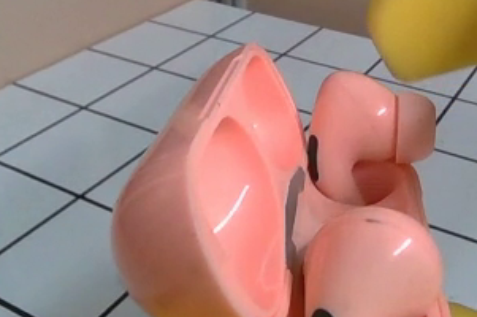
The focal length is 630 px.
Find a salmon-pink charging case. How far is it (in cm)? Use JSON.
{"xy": [219, 211], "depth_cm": 6.6}
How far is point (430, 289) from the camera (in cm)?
6.8
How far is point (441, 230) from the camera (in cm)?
45.6
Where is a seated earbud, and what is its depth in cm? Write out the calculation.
Position in the image: (371, 263)
Edges: (305, 290), (441, 290)
Size in pixels = 441 - 305 = 136 px
Physical size ≈ 1.5 cm
Depth = focal length * physical size / size in pixels = 630 * 1.5 / 136 = 6.9 cm
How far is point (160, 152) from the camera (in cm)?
6.6
